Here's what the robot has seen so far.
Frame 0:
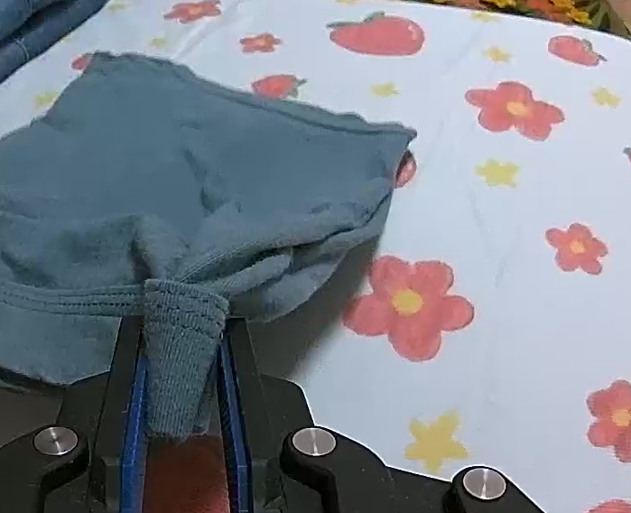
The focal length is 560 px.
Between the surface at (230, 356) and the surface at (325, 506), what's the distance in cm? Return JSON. {"result_cm": 4.3}
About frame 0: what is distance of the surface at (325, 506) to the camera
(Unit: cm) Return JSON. {"result_cm": 7.7}
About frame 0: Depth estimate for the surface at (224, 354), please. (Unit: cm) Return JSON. {"result_cm": 11.4}
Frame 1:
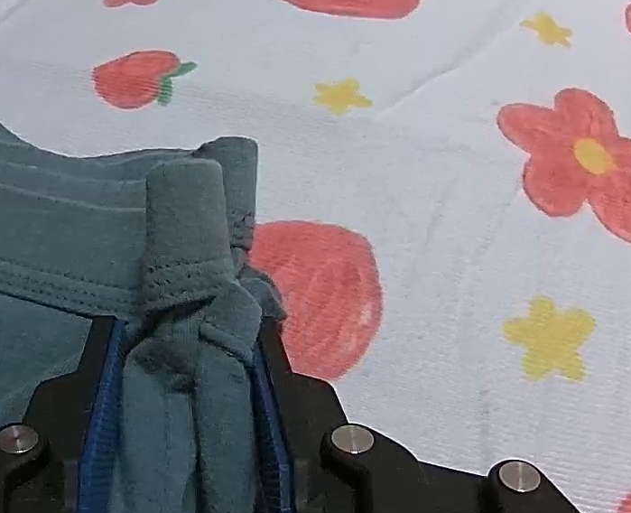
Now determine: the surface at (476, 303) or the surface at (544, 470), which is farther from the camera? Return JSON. {"result": "surface at (476, 303)"}
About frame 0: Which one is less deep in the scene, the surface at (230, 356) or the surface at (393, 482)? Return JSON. {"result": "surface at (393, 482)"}
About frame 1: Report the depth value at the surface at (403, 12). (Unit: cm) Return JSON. {"result_cm": 22.3}
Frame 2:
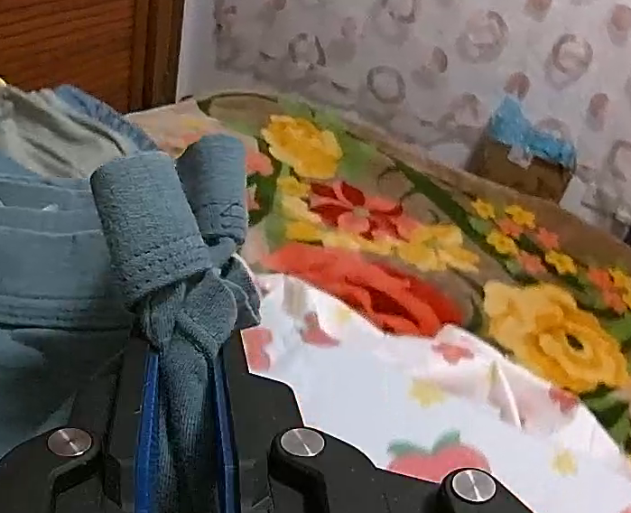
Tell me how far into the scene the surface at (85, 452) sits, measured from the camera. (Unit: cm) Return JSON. {"result_cm": 7.7}
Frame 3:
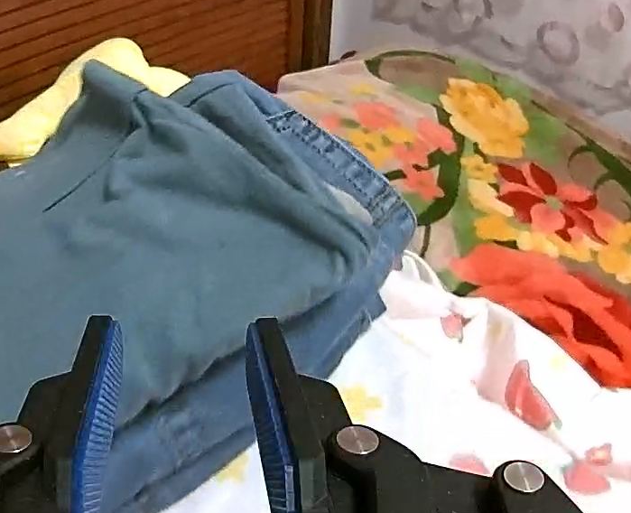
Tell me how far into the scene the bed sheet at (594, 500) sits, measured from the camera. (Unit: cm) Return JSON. {"result_cm": 28.3}
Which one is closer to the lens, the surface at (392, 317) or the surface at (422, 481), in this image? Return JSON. {"result": "surface at (422, 481)"}
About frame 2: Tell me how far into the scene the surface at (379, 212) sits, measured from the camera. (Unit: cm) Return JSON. {"result_cm": 113.4}
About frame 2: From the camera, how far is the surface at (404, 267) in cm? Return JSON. {"result_cm": 101.2}
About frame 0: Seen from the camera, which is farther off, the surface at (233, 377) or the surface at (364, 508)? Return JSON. {"result": "surface at (233, 377)"}
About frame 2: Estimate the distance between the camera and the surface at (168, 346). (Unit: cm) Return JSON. {"result_cm": 11.1}
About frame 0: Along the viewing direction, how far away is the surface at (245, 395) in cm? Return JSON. {"result_cm": 9.8}
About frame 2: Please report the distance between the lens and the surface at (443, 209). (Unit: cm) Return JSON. {"result_cm": 122.6}
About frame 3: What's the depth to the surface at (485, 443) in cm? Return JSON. {"result_cm": 31.0}
